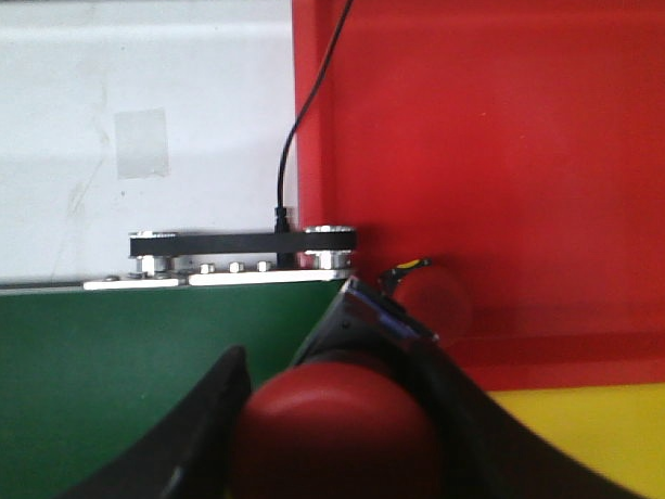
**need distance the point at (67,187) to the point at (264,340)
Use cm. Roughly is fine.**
16 cm

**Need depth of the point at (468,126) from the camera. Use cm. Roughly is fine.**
33 cm

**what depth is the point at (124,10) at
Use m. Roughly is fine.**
0.32 m

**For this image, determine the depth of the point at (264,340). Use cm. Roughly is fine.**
26 cm

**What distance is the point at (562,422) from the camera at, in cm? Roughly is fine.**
33 cm

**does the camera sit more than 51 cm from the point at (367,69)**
nope

